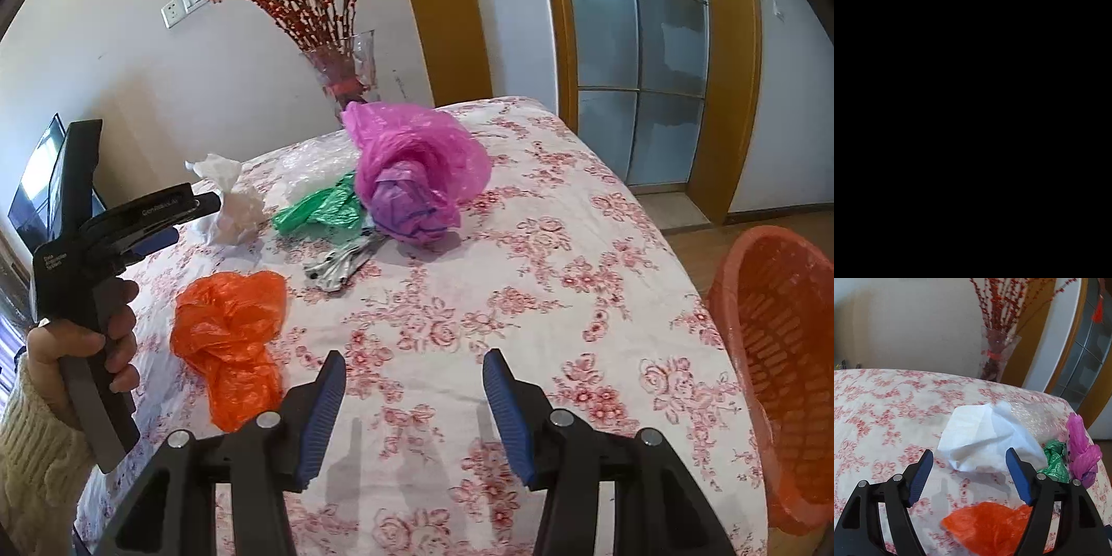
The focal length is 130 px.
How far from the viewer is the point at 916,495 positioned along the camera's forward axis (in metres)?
0.069

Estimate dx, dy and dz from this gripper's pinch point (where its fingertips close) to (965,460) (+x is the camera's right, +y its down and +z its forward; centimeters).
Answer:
(-0.5, 1.1, 0.4)

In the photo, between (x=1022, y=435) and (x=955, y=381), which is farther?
(x=955, y=381)

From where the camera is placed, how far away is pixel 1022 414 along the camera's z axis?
0.215m

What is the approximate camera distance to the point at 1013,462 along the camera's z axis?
3.82 inches

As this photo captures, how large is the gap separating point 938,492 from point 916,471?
0.072 metres

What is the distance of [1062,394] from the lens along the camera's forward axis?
1.245 m

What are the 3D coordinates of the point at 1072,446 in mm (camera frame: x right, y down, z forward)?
(163, 48, 166)

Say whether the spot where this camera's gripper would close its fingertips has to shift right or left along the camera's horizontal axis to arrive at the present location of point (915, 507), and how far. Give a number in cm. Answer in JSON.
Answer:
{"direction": "left", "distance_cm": 6.0}

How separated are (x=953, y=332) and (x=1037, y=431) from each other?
66.6cm

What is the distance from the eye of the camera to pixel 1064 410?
1.132 feet

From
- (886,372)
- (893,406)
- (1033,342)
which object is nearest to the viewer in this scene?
(893,406)

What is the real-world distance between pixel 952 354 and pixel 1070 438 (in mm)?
711

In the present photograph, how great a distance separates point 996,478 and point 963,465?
0.185 ft

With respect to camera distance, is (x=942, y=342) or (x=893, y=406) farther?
(x=942, y=342)

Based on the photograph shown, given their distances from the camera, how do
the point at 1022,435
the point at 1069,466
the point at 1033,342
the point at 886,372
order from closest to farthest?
the point at 1022,435, the point at 1069,466, the point at 886,372, the point at 1033,342

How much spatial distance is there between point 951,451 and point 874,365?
944 mm

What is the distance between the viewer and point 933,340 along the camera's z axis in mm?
630

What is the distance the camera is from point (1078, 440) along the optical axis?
153 millimetres

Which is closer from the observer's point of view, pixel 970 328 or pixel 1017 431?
pixel 1017 431

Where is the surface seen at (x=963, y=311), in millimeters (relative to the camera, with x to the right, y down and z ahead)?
(-49, -550, 525)

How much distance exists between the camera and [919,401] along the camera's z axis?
238 millimetres

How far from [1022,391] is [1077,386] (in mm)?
1380

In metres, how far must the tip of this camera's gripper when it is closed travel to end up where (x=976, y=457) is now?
0.009

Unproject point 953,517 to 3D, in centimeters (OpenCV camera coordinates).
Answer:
(-1.9, 10.1, 10.3)

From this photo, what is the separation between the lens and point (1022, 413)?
8.54 inches

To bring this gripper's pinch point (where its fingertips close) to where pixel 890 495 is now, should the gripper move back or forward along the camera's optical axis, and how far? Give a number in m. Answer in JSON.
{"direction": "back", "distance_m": 0.078}
